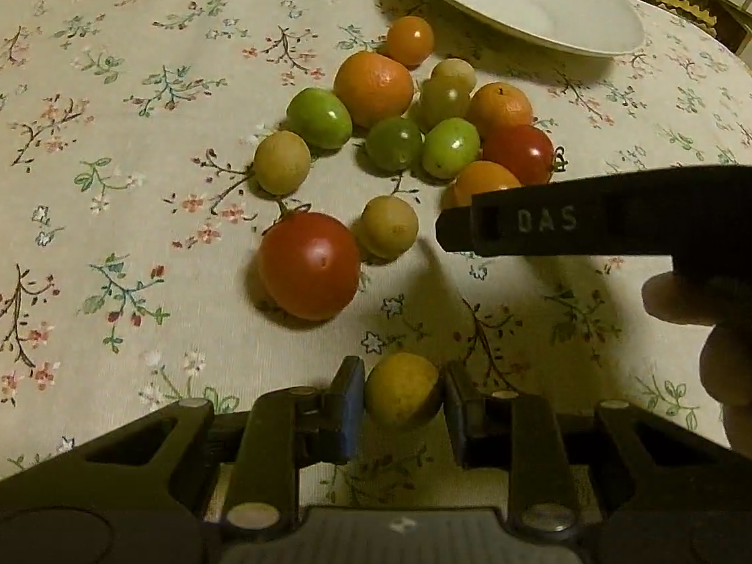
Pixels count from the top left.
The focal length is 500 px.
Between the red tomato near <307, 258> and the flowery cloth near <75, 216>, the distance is 12 centimeters.
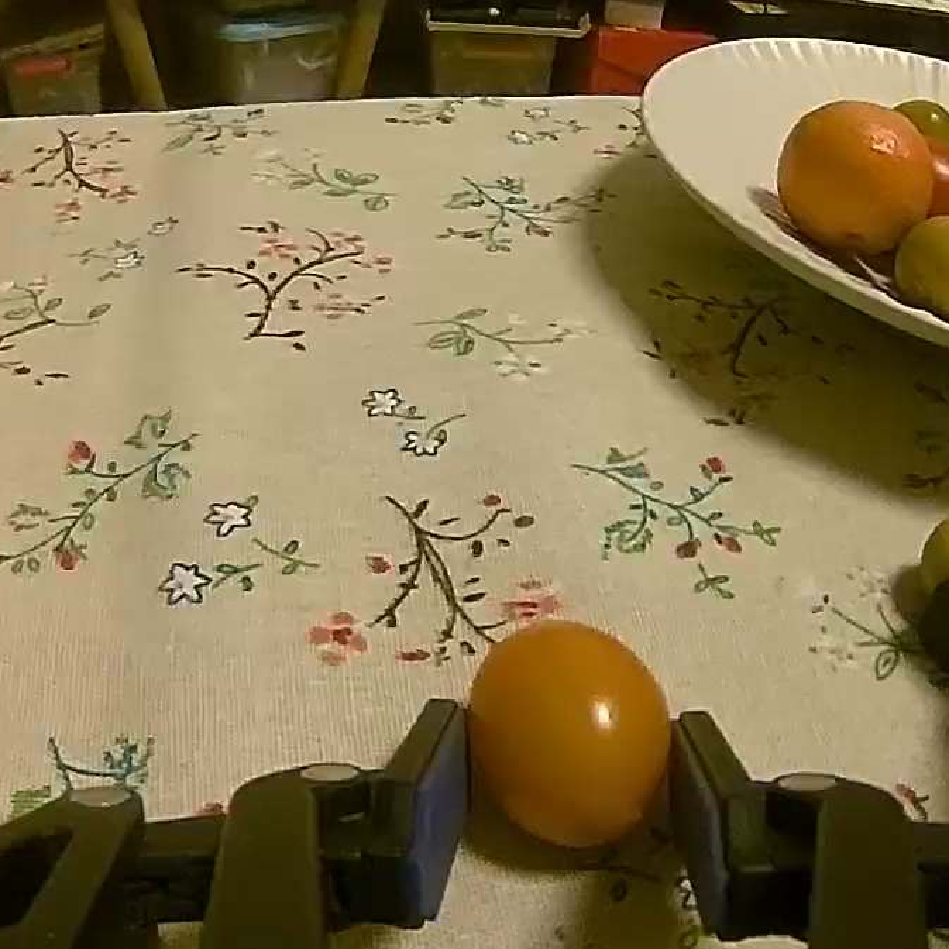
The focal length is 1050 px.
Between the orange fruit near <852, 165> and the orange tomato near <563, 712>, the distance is 17 centimeters.
